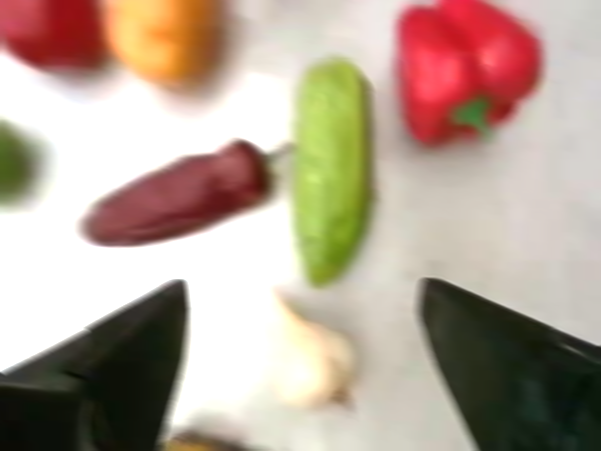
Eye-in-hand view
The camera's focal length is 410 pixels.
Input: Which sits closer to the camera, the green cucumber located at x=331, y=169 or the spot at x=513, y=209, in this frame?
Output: The green cucumber located at x=331, y=169, I think.
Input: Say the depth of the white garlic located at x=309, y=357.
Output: That's 20.8 cm.
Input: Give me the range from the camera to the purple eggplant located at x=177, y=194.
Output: 21.8 cm, roughly.
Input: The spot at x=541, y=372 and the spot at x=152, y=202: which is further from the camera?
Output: Probably the spot at x=152, y=202.
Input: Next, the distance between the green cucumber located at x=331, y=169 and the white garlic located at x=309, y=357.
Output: Straight line: 9.7 cm.
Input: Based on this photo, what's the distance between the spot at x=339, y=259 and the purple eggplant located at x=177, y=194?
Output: ~9.6 cm
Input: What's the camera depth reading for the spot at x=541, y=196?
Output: It's roughly 24.7 cm from the lens.
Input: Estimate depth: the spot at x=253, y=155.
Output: Approximately 22.0 cm.
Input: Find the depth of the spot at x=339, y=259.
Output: About 22.1 cm.
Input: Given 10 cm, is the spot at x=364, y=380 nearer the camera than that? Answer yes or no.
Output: No.
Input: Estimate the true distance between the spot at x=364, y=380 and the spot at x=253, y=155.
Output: My estimate is 14.4 cm.
